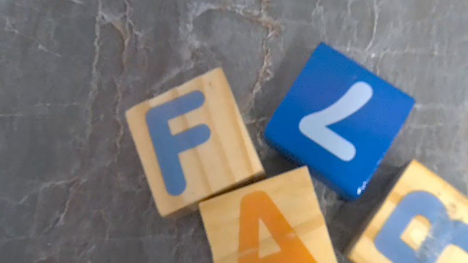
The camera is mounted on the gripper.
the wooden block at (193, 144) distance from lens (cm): 10
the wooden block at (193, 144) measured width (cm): 3
